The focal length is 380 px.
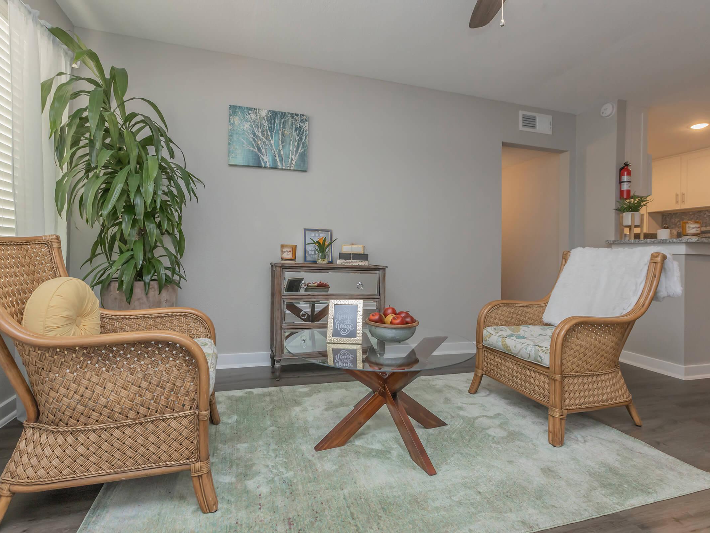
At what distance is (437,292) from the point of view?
3.81 m

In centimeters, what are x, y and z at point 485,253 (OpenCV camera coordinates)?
(138, -14, 402)

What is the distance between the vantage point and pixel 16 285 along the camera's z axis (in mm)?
1345

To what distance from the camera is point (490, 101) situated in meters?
4.00

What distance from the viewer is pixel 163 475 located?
1.51 m

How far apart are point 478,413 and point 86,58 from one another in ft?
11.7

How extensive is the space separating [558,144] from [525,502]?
159 inches

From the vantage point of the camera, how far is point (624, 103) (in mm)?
4016

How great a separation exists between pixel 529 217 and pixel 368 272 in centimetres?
303

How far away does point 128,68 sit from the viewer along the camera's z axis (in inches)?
113

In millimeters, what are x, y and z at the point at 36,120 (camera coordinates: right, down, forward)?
(-1829, -839, 2094)

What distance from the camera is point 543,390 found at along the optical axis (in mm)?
1968

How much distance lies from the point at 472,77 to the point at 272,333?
2931mm

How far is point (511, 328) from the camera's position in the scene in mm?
2381

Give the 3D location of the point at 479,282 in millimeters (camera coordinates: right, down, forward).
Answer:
(1307, 167, 3992)

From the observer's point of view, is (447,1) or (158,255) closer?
(447,1)

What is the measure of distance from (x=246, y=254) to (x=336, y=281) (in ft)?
2.64

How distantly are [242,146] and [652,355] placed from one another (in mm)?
3999

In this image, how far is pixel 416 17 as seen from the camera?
8.62ft

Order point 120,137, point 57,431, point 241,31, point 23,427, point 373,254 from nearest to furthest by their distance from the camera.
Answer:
point 57,431 → point 23,427 → point 120,137 → point 241,31 → point 373,254

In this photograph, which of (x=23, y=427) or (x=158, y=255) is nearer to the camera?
(x=23, y=427)

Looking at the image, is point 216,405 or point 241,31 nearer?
point 216,405

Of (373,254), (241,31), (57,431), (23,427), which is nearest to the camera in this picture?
(57,431)
